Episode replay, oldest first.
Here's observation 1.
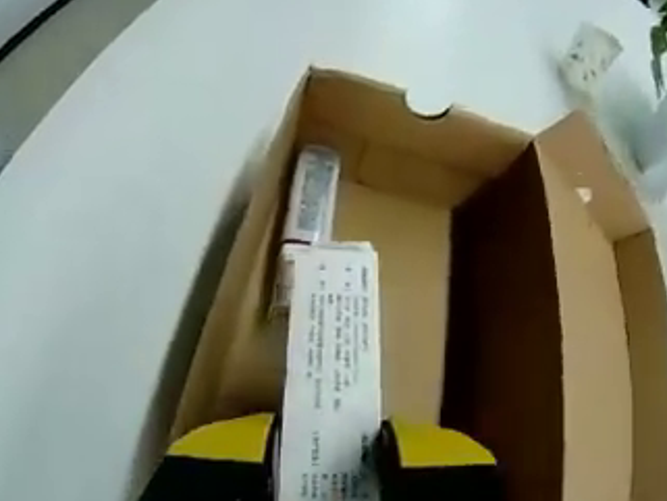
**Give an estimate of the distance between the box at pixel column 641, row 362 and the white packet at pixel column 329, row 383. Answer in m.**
0.280

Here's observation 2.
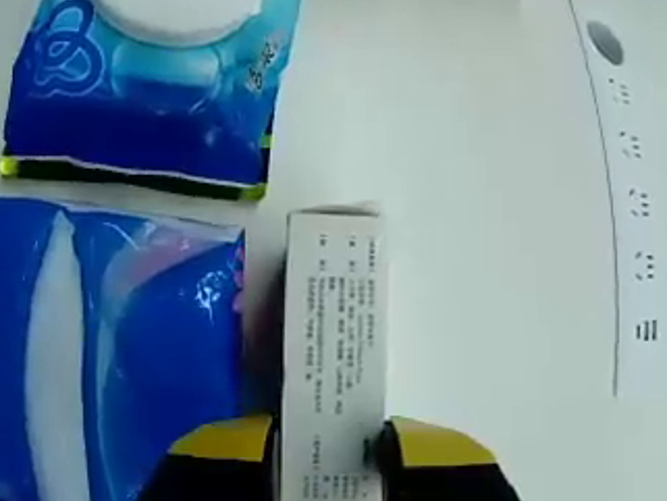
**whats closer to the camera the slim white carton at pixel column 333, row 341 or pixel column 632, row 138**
slim white carton at pixel column 333, row 341

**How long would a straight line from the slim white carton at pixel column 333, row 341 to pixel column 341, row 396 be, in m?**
0.015

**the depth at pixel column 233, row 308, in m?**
0.127

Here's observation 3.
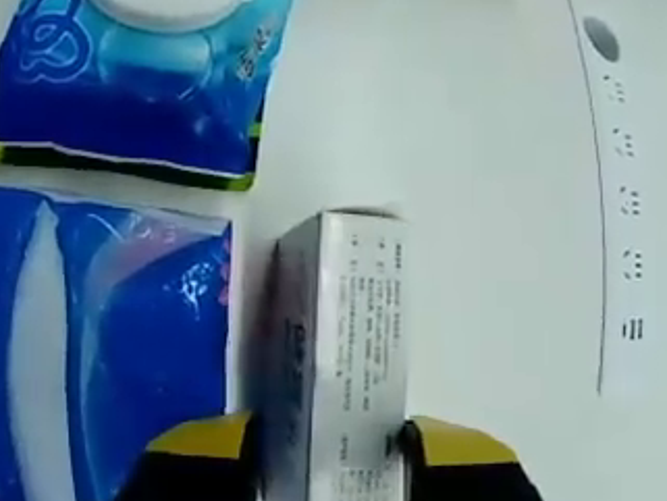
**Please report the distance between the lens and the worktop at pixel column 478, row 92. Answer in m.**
0.211

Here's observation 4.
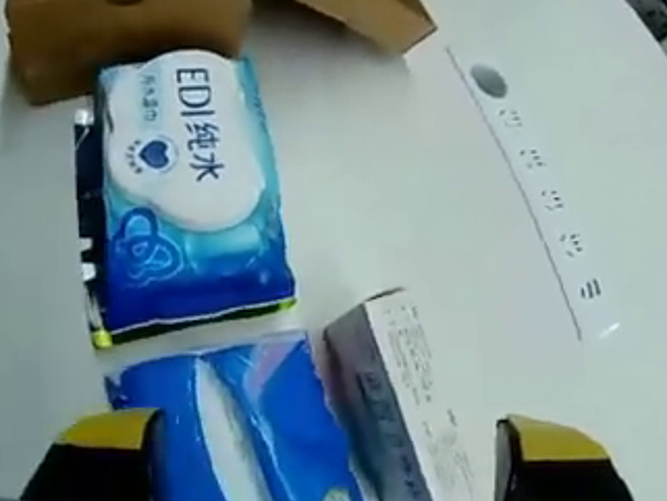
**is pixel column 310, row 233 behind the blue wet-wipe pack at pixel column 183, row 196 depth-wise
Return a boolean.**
True

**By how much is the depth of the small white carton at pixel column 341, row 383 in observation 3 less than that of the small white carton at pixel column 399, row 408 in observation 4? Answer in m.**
0.074

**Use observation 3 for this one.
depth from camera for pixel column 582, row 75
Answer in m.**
0.243

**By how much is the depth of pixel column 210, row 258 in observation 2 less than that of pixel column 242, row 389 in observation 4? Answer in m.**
0.051

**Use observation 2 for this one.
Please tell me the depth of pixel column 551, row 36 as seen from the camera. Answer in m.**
0.241

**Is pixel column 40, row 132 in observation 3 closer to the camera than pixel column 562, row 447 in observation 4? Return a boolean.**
False

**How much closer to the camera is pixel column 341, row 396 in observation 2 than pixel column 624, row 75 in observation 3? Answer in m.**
0.151

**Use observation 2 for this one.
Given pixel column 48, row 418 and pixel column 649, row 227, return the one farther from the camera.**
pixel column 649, row 227

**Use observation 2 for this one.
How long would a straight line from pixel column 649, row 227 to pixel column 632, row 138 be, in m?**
0.064

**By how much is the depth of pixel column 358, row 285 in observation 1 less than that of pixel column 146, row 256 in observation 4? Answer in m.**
0.044

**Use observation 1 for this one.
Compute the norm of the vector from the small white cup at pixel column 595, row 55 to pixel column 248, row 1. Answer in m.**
0.452

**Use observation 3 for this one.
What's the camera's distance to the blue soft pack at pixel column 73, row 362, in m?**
0.097

